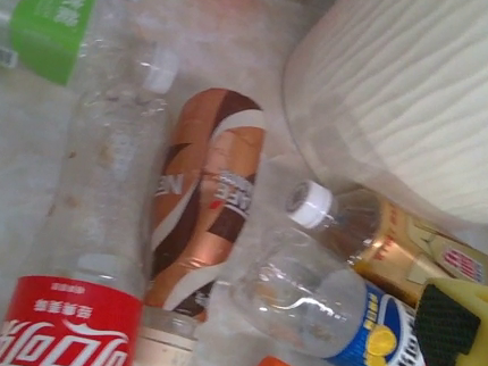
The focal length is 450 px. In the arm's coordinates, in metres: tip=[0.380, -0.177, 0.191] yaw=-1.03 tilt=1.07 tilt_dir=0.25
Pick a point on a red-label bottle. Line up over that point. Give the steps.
Red-label bottle: pixel (64, 347)
Where the gripper would land: (64, 348)
Offset right in the image ≈ -0.001 m
Offset up in the image ≈ 0.001 m
Image right, in the arm's axes = (cos(yaw), sin(yaw)) = (cos(-1.03), sin(-1.03)) = (0.515, -0.857)
Image up, in the arm's axes = (-sin(yaw), cos(yaw)) = (0.857, 0.515)
Move = offset right × image right + offset up × image up = -0.001 × (0.515, -0.857) + 0.001 × (0.857, 0.515) = (0.000, 0.001) m
Goal = tip + move = (0.380, -0.177) + (0.000, 0.001) = (0.380, -0.176) m
Length of the move = √(0.000² + 0.001²) = 0.001 m
Lined up already (within 0.02 m)? 0.001 < 0.02, so yes
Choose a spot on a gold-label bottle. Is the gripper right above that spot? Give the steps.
Gold-label bottle: pixel (404, 250)
Where the gripper would land: (64, 348)
Offset right in the image ≈ 0.206 m
Offset up in the image ≈ 0.067 m
Image right, in the arm's axes = (cos(yaw), sin(yaw)) = (cos(-1.03), sin(-1.03)) = (0.515, -0.857)
Image up, in the arm's axes = (-sin(yaw), cos(yaw)) = (0.857, 0.515)
Move = offset right × image right + offset up × image up = 0.206 × (0.515, -0.857) + 0.067 × (0.857, 0.515) = (0.164, -0.142) m
Goal = tip + move = (0.380, -0.177) + (0.164, -0.142) = (0.544, -0.319) m
Length of the move = √(0.164² + (-0.142)²) = 0.217 m
Lined up (within 0.02 m)? 0.217 ≥ 0.02, so no
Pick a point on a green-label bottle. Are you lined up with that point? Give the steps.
Green-label bottle: pixel (24, 17)
Where the gripper would land: (64, 348)
Offset right in the image ≈ -0.048 m
Offset up in the image ≈ 0.167 m
Image right, in the arm's axes = (cos(yaw), sin(yaw)) = (cos(-1.03), sin(-1.03)) = (0.515, -0.857)
Image up, in the arm's axes = (-sin(yaw), cos(yaw)) = (0.857, 0.515)
Move = offset right × image right + offset up × image up = -0.048 × (0.515, -0.857) + 0.167 × (0.857, 0.515) = (0.118, 0.127) m
Goal = tip + move = (0.380, -0.177) + (0.118, 0.127) = (0.498, -0.050) m
Length of the move = √(0.118² + 0.127²) = 0.173 m
Lined up (within 0.02 m)? 0.173 ≥ 0.02, so no
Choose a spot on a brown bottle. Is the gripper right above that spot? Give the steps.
Brown bottle: pixel (205, 199)
Where the gripper would land: (64, 348)
Offset right in the image ≈ 0.068 m
Offset up in the image ≈ 0.080 m
Image right, in the arm's axes = (cos(yaw), sin(yaw)) = (cos(-1.03), sin(-1.03)) = (0.515, -0.857)
Image up, in the arm's axes = (-sin(yaw), cos(yaw)) = (0.857, 0.515)
Move = offset right × image right + offset up × image up = 0.068 × (0.515, -0.857) + 0.080 × (0.857, 0.515) = (0.104, -0.017) m
Goal = tip + move = (0.380, -0.177) + (0.104, -0.017) = (0.484, -0.194) m
Length of the move = √(0.104² + (-0.017)²) = 0.105 m
Lined up (within 0.02 m)? 0.105 ≥ 0.02, so no
